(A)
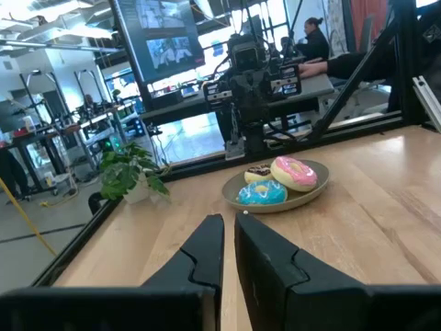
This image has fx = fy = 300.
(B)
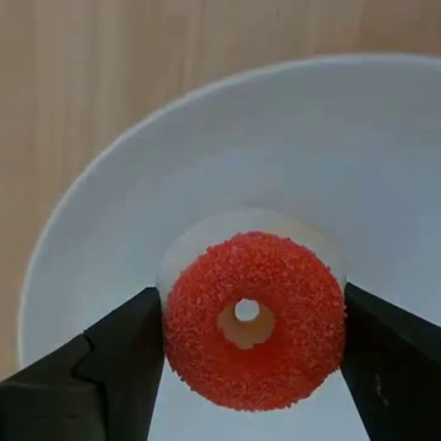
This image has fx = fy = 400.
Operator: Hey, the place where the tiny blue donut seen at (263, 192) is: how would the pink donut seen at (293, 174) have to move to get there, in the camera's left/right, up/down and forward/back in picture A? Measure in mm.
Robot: 54 mm left, 30 mm down and 9 mm back
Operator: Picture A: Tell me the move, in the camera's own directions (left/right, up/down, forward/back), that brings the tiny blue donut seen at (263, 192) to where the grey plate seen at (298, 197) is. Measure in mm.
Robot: 48 mm right, 6 mm down and 32 mm back
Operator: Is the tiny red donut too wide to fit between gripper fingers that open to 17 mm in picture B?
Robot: yes
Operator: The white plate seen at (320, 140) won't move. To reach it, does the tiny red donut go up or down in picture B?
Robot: up
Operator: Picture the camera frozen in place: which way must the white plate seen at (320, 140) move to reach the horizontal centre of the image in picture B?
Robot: left
